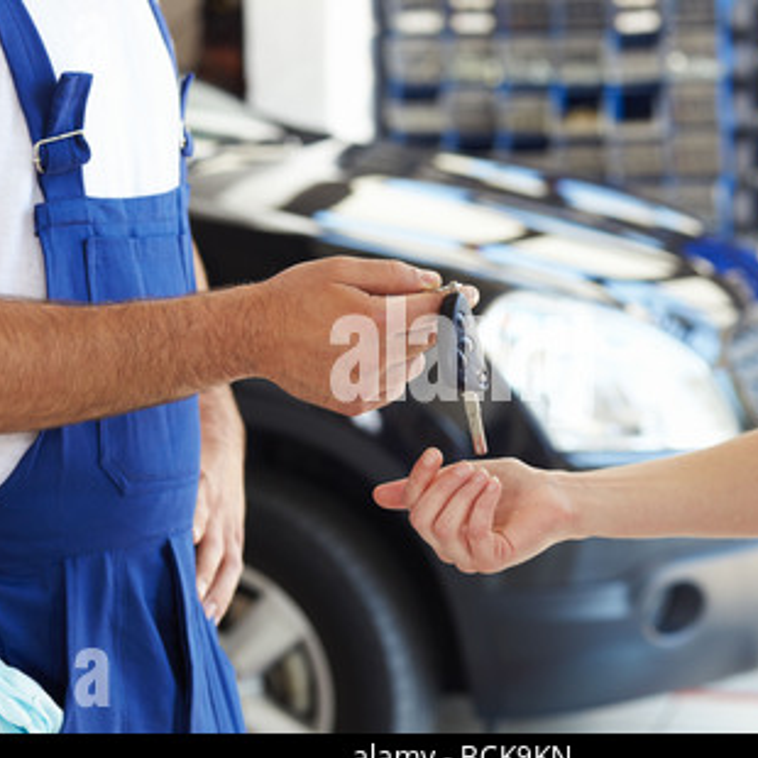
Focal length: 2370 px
The physical length of the car key at (463, 360) comes to roughly 0.3 ft.
